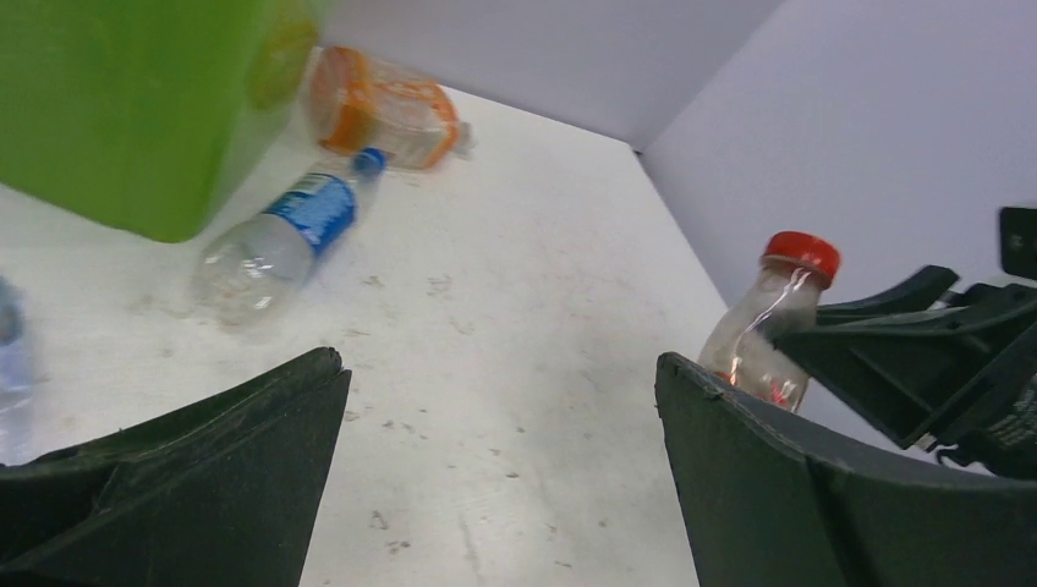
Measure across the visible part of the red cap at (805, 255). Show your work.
Physical size ≈ 3.9 cm
Opposite edges: (771, 238), (836, 270)
Size in the image = √((836 − 771)² + (270 − 238)²) = 72 px
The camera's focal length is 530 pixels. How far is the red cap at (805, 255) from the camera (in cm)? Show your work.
Distance from the camera = focal length × physical size ÷ size in the image = 530 × 3.9 ÷ 72 = 28.7 cm
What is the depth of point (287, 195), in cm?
41.6
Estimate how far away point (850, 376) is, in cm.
28.0
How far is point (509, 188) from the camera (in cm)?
68.5
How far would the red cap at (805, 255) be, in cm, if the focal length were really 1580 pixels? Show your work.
Distance from the camera = focal length × physical size ÷ size in the image = 1580 × 3.9 ÷ 72 = 85.6 cm
